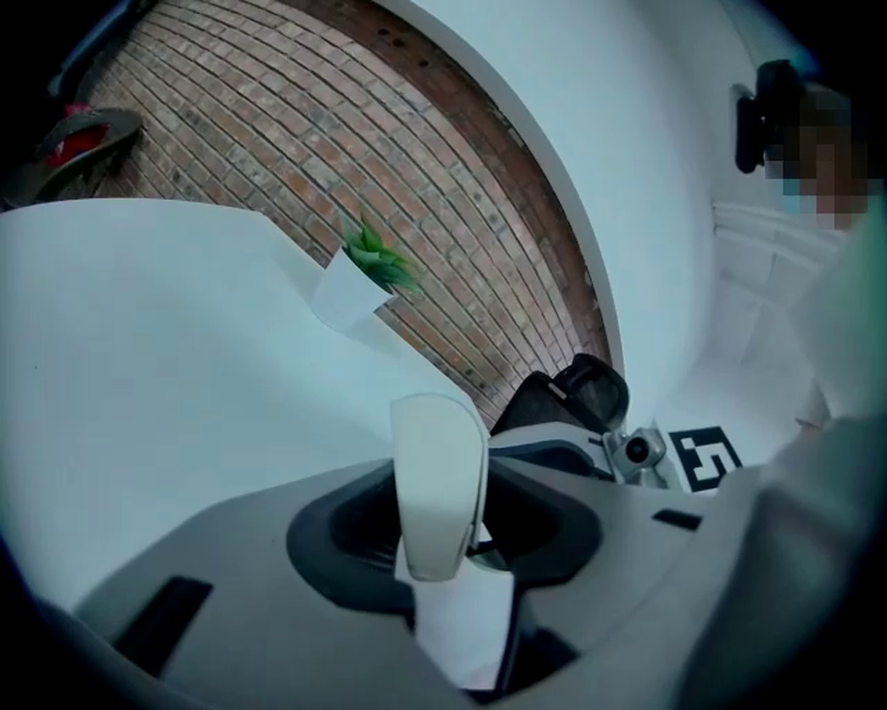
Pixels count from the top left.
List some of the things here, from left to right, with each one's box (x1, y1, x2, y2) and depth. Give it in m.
1. potted green plant: [312, 216, 417, 331]; 0.253 m
2. black chair: [491, 354, 629, 435]; 0.552 m

